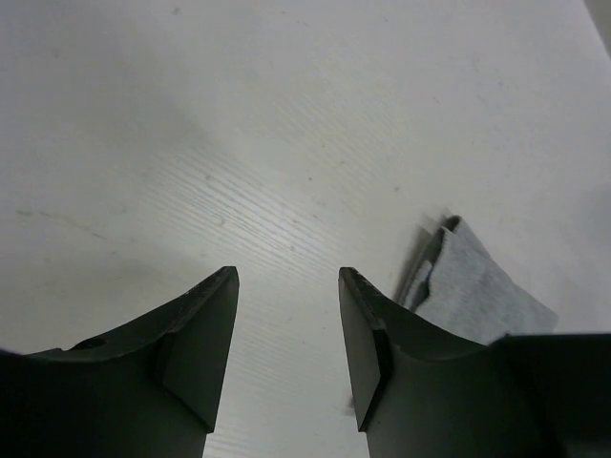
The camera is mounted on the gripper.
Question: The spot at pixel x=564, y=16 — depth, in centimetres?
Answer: 41.6 centimetres

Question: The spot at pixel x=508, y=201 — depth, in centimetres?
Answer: 36.5 centimetres

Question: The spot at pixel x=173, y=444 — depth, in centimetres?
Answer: 8.0 centimetres

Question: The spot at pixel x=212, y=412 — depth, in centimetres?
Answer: 11.0 centimetres

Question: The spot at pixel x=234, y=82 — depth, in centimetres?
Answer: 20.8 centimetres

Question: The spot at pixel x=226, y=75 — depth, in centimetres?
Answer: 20.6 centimetres

